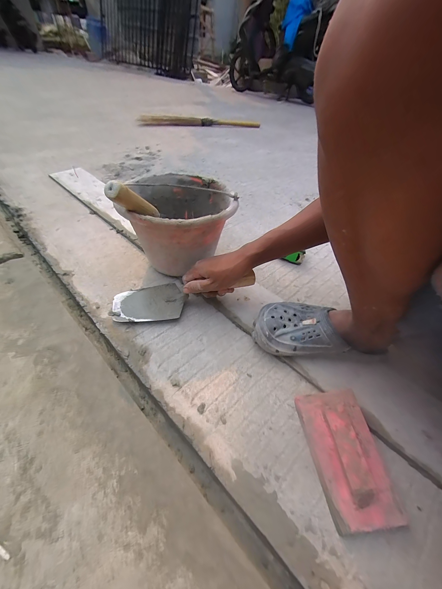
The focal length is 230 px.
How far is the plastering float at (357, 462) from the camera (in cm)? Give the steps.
Endpoints: (318, 393), (373, 531)
Actual span ≈ 20.3 cm
Span in the image = √((373 - 318)² + (531 - 393)²) = 149 px
Depth = focal length · actual span / span in the image = 230 · 20.3 / 149 = 31.3 cm
